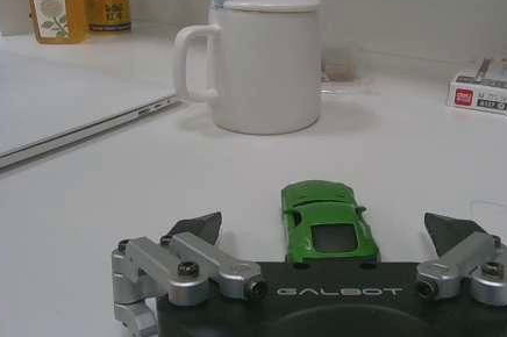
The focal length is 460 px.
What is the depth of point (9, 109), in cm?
35.0
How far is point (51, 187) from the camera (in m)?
0.26
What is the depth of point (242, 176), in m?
0.28
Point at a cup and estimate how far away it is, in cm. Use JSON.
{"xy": [262, 36], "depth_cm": 31.7}
